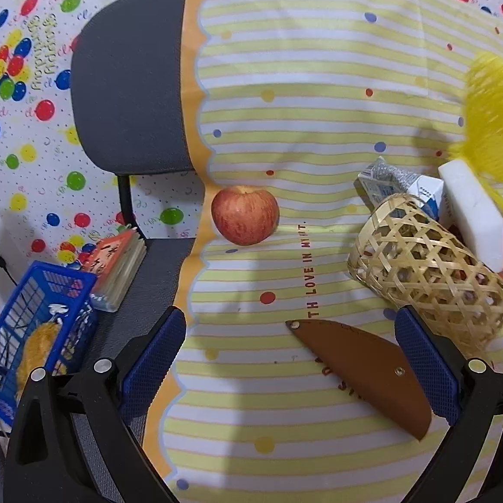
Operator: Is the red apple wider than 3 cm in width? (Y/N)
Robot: Y
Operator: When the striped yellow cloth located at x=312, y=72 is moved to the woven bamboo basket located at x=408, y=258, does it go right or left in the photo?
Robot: right
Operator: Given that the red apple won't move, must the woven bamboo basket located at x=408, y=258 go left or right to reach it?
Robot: left
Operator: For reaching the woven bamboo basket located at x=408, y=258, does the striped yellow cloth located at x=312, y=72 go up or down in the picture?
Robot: down
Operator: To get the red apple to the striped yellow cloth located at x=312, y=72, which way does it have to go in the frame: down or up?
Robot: up
